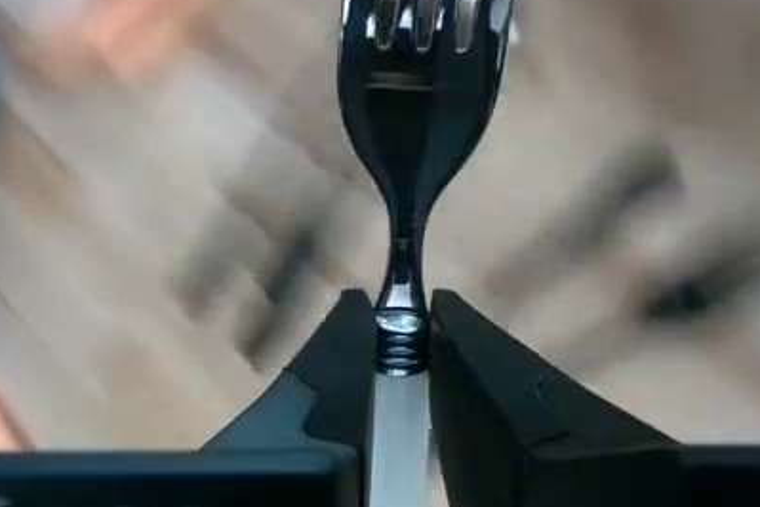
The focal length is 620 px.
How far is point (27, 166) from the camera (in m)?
0.371
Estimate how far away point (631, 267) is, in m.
0.233
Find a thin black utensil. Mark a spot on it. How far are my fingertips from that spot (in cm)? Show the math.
Where the fingertips would meet: at (412, 324), depth ≈ 10.9 cm
Thin black utensil: at (418, 79), depth ≈ 8.9 cm
Forward = object depth − fingertip depth = 8.9 − 10.9 = -2.0 cm
Right of the fingertips ≈ -0.1 cm
Down from the fingertips ≈ -3.9 cm
Straight-line distance = √(forward² + right² + down²) = √((-2.0)² + (-0.1)² + (-3.9)²) = 4.4 cm
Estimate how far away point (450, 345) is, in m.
0.087
